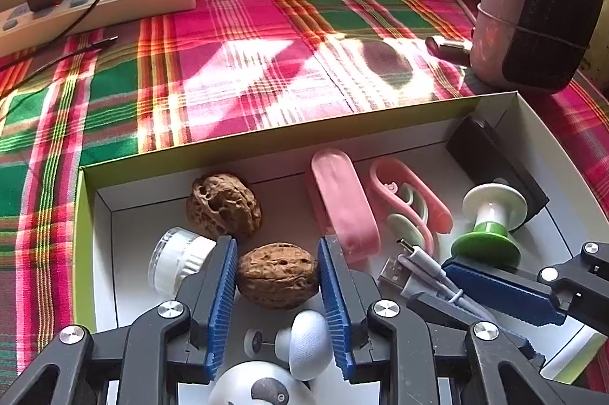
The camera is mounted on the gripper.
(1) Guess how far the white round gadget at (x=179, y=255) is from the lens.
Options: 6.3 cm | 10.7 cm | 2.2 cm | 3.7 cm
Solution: 10.7 cm
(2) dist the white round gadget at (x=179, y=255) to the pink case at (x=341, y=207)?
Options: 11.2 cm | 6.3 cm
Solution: 6.3 cm
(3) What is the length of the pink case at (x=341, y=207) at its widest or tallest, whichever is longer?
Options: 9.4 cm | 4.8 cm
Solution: 4.8 cm
